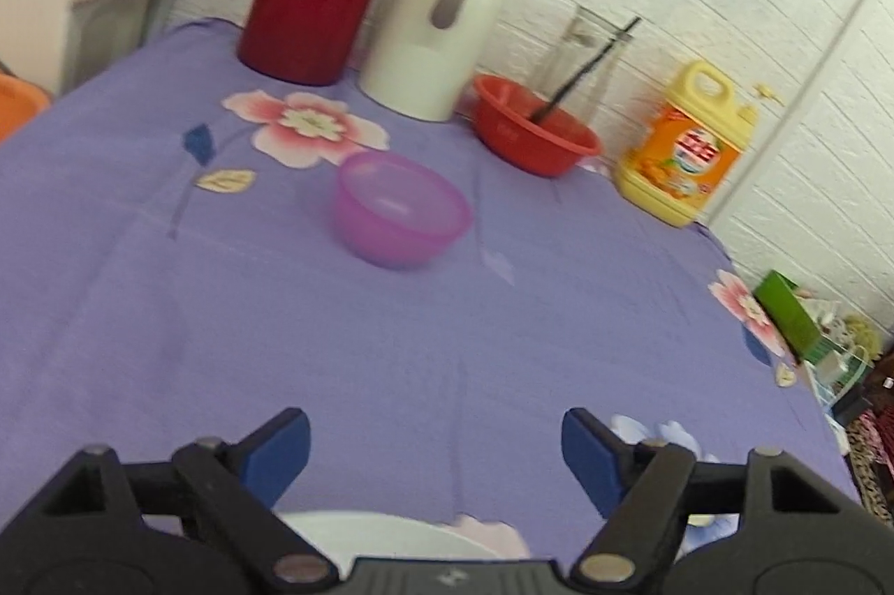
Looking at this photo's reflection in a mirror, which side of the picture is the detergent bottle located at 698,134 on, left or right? left
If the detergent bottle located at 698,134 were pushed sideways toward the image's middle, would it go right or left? left
